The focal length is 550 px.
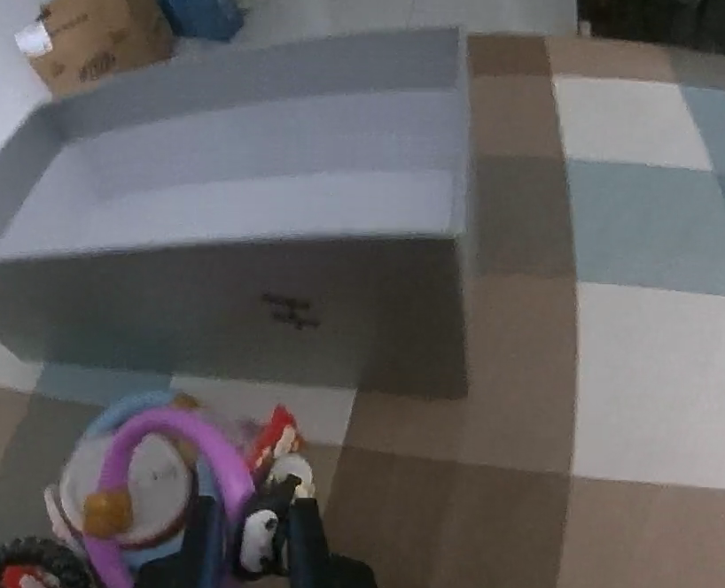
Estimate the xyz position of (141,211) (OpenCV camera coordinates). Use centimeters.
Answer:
(-9.8, -4.0, 23.1)

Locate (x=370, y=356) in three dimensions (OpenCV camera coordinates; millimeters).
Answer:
(2, 16, 142)

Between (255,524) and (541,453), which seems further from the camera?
(541,453)

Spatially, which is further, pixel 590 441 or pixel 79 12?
pixel 79 12

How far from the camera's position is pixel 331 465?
145 millimetres

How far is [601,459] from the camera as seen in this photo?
0.430 feet

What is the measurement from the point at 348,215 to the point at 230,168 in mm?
60

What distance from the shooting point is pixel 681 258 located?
16.4 centimetres

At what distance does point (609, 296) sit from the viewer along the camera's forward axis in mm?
161

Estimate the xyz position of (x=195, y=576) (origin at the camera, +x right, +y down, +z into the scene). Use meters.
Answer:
(-0.027, 0.048, 0.081)

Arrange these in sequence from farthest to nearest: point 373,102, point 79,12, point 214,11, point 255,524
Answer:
1. point 214,11
2. point 79,12
3. point 373,102
4. point 255,524

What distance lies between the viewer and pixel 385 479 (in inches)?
5.51

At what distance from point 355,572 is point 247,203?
0.528 feet

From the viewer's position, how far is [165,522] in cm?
12.7

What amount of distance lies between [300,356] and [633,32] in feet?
1.576

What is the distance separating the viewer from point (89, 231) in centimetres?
23.2

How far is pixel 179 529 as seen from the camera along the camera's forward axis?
128 mm

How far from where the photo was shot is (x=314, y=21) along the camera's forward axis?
1.286m

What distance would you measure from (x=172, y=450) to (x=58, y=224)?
0.139 metres

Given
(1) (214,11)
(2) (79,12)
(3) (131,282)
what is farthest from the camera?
(1) (214,11)

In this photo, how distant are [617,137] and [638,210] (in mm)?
43

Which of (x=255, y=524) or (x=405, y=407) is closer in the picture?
(x=255, y=524)

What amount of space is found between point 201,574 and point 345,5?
1480 millimetres
